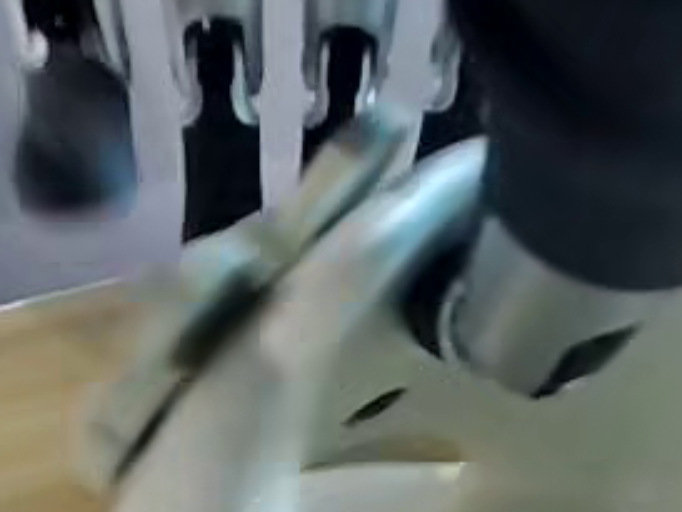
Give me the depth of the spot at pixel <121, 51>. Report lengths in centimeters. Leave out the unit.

12.6

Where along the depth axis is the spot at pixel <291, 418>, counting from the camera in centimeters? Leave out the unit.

9.1

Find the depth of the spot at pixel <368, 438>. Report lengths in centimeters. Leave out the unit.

17.3

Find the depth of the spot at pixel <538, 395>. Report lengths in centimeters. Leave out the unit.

10.6

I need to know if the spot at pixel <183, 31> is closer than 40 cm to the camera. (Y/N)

Y

